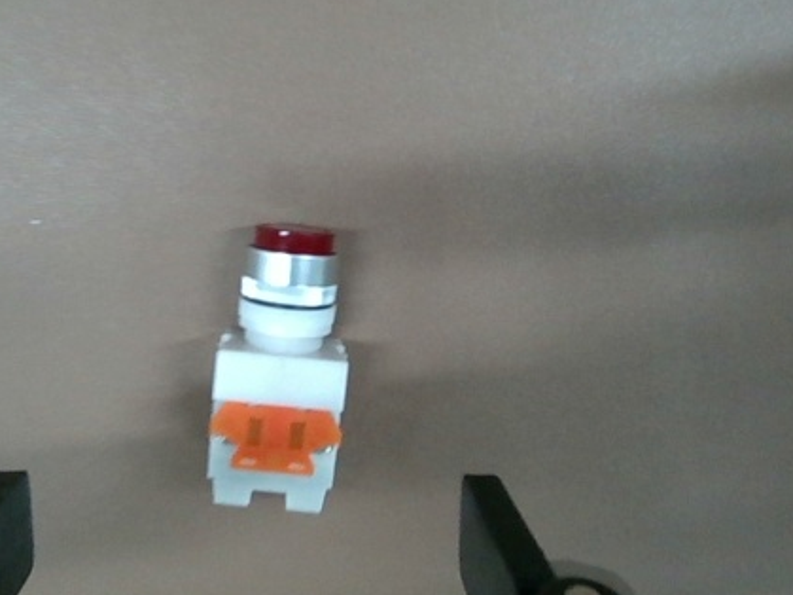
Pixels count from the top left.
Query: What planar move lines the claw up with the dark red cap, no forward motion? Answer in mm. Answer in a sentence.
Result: Move 7 mm to the right and 59 mm up.
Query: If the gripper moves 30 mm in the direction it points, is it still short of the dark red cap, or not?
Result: Yes
